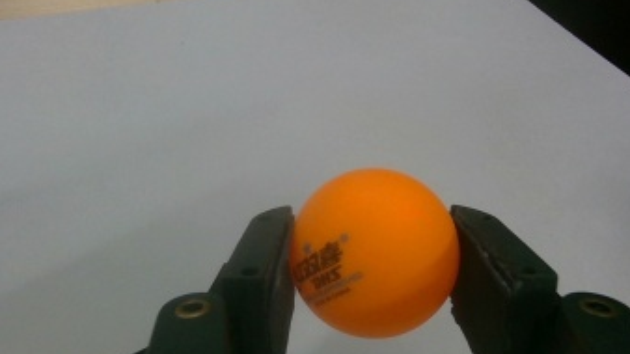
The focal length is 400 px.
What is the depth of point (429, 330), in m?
0.199
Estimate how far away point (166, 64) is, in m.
0.251
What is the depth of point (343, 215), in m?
0.073
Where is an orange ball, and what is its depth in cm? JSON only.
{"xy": [373, 245], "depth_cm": 7.1}
